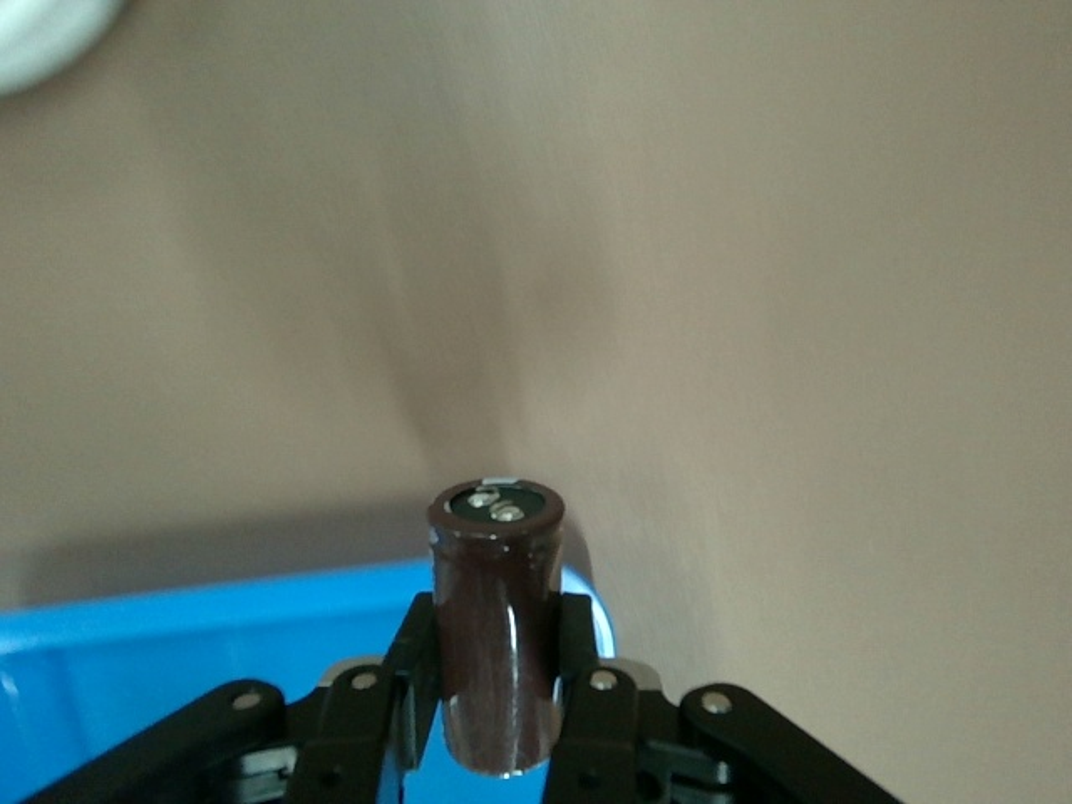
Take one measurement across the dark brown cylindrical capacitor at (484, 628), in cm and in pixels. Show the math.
True size: about 2.5 cm
Edge pixels: (439, 628), (555, 628)
Size in pixels = 555 - 439 = 116 px
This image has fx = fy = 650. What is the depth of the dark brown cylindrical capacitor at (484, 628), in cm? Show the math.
Depth = focal length * true size / size in pixels = 650 * 2.5 / 116 = 14.0 cm
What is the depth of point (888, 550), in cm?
25.1
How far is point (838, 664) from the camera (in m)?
0.26
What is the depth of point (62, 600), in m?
0.25
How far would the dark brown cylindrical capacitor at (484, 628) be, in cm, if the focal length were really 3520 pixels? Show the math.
Depth = focal length * true size / size in pixels = 3520 * 2.5 / 116 = 75.9 cm
